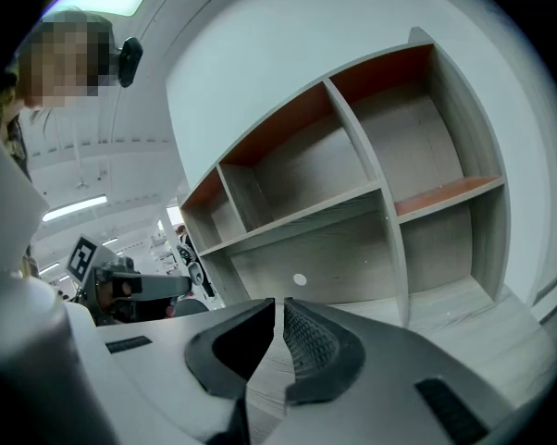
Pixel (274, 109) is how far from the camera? roughly 23.9 cm
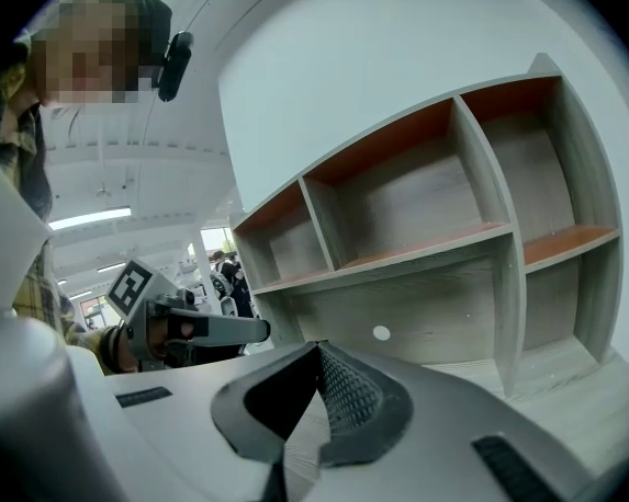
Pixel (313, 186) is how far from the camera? roughly 34.6 cm
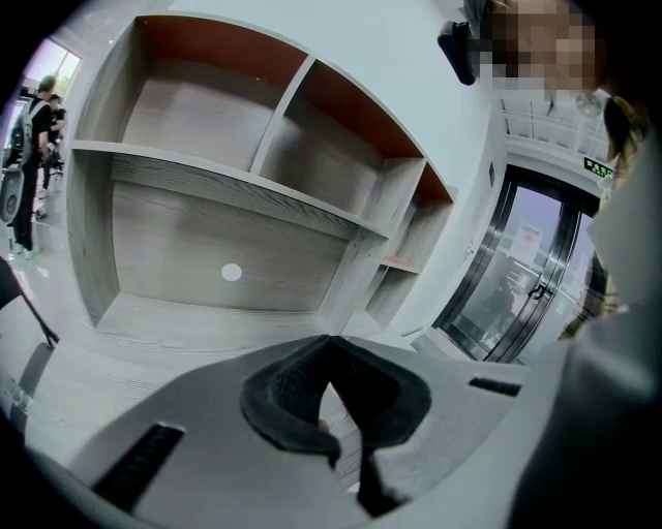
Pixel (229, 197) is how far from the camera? roughly 26.5 cm
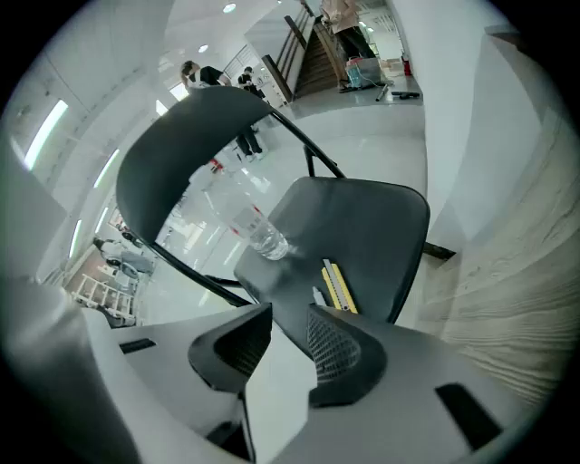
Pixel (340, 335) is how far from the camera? roughly 6.2 cm
